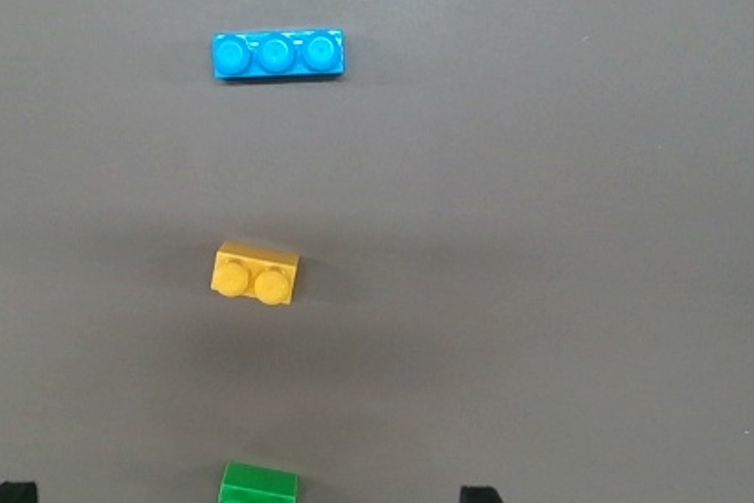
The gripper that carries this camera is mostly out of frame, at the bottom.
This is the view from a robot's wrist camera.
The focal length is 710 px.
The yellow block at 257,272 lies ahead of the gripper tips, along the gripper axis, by 383mm.
